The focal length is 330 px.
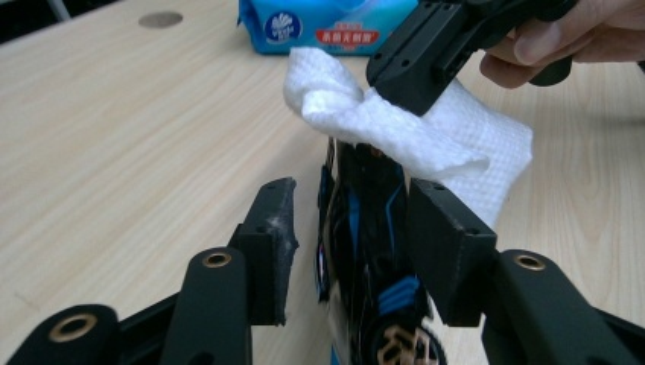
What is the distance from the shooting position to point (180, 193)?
210 millimetres

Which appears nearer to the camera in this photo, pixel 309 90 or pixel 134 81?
pixel 309 90

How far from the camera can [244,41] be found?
0.351 meters

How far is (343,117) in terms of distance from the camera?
11.4 cm

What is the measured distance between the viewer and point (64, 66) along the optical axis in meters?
0.307

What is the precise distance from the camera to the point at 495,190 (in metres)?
0.139

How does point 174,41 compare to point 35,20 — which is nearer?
point 174,41

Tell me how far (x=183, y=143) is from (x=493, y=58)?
0.210 m

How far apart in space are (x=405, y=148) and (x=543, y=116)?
24.0 centimetres

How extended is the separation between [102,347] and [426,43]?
4.73 inches

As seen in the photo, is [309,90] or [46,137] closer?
[309,90]

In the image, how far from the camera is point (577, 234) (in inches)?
7.86

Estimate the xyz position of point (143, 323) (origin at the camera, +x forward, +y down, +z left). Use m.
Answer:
(0.065, 0.028, 0.035)

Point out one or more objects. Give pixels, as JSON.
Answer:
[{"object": "wipe", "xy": [457, 137]}]

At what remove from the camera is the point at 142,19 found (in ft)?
1.252

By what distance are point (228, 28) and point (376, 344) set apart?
38.3cm

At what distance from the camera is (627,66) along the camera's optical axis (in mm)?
344

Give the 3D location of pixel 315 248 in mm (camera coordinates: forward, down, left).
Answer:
(187, 37, 4)
